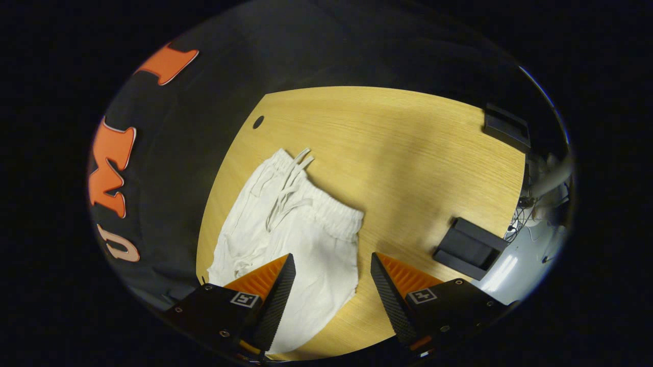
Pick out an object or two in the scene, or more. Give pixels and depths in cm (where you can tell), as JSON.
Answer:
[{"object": "table", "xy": [408, 153], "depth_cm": 18.3}, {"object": "trousers", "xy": [301, 214], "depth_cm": 20.5}, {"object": "dark holder block", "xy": [468, 247]}]

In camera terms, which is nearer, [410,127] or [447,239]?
[447,239]

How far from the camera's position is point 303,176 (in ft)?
0.801

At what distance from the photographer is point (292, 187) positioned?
0.239m

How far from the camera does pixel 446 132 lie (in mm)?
158

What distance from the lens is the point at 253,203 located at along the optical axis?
0.314 metres

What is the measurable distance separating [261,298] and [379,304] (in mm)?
154

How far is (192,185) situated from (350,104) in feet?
1.953

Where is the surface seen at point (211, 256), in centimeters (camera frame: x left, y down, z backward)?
(41.0, 27.6, -41.8)

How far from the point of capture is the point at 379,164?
0.660 ft

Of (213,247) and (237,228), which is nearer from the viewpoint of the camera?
(237,228)

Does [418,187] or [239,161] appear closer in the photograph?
[418,187]

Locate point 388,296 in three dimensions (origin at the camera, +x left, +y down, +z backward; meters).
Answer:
(-0.040, 0.081, -0.079)

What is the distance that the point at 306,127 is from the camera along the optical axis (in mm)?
304

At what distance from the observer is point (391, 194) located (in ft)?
0.597

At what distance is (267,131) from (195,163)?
318 millimetres

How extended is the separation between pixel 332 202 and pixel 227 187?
39.0 centimetres

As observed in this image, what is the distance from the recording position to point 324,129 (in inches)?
10.85
